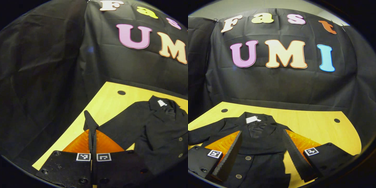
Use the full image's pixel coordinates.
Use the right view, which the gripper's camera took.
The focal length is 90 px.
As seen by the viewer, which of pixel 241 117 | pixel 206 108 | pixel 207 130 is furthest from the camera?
pixel 206 108

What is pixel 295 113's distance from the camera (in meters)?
0.590

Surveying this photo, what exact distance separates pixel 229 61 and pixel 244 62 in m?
0.177

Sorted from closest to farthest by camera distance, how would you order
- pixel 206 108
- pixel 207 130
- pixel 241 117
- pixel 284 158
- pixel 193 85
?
pixel 284 158, pixel 207 130, pixel 241 117, pixel 193 85, pixel 206 108

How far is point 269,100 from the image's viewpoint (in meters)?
0.839

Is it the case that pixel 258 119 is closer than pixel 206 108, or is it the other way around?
pixel 258 119

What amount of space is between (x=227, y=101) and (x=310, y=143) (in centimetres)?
103.5

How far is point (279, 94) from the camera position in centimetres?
81.4

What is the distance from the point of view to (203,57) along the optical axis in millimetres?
594

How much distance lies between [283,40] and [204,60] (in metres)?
0.903

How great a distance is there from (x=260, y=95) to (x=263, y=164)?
2.313 feet

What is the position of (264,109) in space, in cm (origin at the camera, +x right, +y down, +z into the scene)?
(-13.1, 13.0, 63.4)

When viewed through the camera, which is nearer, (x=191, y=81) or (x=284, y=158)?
(x=284, y=158)

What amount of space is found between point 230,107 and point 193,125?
372 millimetres

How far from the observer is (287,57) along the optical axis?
0.697m

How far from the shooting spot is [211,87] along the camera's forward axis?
799 mm

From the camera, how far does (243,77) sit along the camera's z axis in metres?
0.774

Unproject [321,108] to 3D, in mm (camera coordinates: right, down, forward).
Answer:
(422, 153, 837)

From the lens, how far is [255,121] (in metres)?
0.454

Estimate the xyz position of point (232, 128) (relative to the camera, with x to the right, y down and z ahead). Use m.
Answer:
(-0.250, 0.205, 0.357)

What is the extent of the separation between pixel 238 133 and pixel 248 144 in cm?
23.4

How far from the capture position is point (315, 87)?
2.529 feet

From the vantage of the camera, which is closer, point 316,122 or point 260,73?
point 316,122
